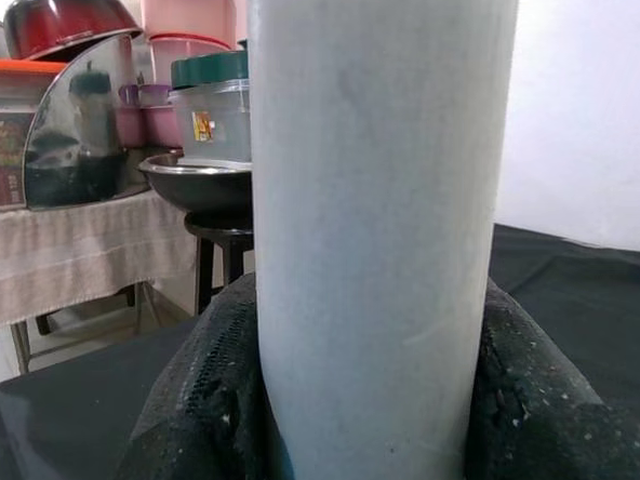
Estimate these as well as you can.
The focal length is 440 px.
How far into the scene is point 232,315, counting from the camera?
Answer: 0.070 m, roughly.
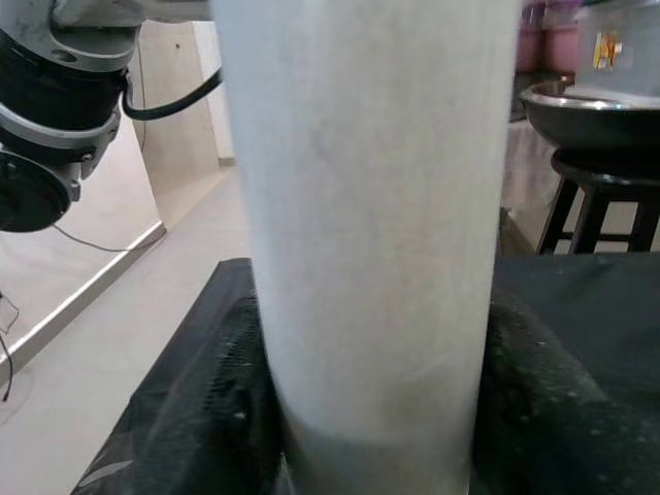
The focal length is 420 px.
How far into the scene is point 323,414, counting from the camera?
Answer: 0.060 m, roughly.
